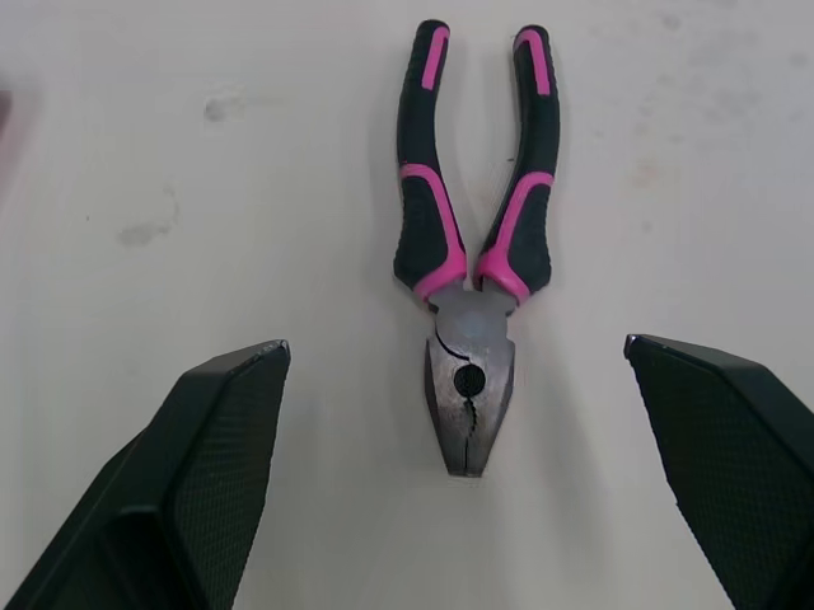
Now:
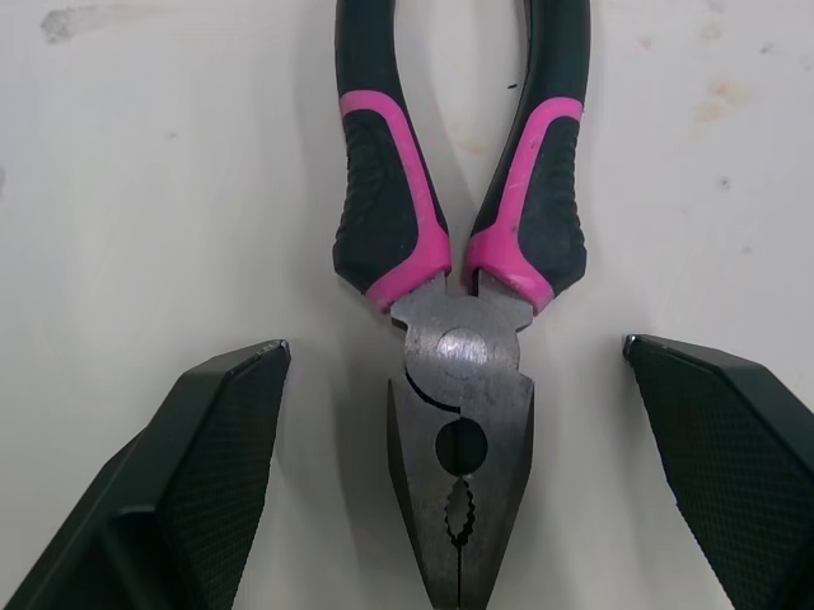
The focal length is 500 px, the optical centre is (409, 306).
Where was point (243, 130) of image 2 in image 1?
[334, 184]
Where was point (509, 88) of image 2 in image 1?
[508, 161]
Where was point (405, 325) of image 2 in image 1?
[437, 308]
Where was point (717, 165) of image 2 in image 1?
[642, 216]
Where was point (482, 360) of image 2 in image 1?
[484, 329]
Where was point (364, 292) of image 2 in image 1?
[412, 288]
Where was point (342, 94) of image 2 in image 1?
[401, 166]
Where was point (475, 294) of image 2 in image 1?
[480, 290]
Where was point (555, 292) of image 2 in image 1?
[530, 292]
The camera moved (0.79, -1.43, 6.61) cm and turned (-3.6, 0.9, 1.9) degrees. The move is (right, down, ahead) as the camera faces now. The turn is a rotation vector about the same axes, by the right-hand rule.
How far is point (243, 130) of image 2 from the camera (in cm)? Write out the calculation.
In image 1: (334, 184)
Lens distortion: small
Without the rotation = (334, 184) rotated by (3.6, -0.9, -1.9) degrees = (320, 153)
Disparity in x = 320 − 243 = 77 px
Pixels from centre = 320 − 409 = -89 px
Depth = (focal length × move right − pixels from centre × move ahead) ÷ disparity = (500 × 0.79 − (-89) × 6.61) ÷ 77 = (395 − (-588.29)) ÷ 77 = 983.29 ÷ 77 = 12.8 cm
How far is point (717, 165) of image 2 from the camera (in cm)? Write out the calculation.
In image 1: (642, 216)
Lens distortion: small
Without the rotation = (642, 216) rotated by (3.6, -0.9, -1.9) degrees = (632, 176)
Disparity in x = 632 − 717 = -85 px
Pixels from centre = 632 − 409 = 223 px
Depth = (focal length × move right − pixels from centre × move ahead) ÷ disparity = (500 × 0.79 − 223 × 6.61) ÷ (-85) = (395 − 1474.03) ÷ (-85) = -1079.03 ÷ (-85) = 12.7 cm
